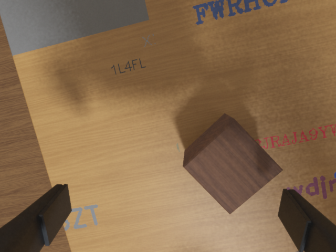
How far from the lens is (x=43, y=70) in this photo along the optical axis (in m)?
0.18

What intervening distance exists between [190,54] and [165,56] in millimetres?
18

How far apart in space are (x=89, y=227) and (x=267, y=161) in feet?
0.50

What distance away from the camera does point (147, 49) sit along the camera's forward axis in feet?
0.54

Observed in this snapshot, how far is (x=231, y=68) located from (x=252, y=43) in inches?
0.87

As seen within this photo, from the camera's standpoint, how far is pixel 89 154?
0.18 meters

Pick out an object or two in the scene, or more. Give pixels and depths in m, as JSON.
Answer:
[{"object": "block", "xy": [229, 163], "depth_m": 0.130}]

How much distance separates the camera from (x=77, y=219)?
7.52 inches

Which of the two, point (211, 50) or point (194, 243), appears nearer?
point (211, 50)

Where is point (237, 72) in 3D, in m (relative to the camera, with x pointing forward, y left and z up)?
(0.162, -0.050, 0.039)

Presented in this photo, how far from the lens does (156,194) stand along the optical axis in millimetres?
181

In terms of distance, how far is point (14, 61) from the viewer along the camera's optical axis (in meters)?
0.18

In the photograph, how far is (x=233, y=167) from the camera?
0.13 meters

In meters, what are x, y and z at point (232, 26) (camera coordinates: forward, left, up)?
(0.158, -0.045, 0.069)

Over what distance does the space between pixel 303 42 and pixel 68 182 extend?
0.672ft

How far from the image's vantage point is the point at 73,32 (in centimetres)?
17.0

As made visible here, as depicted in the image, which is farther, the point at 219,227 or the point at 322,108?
the point at 219,227
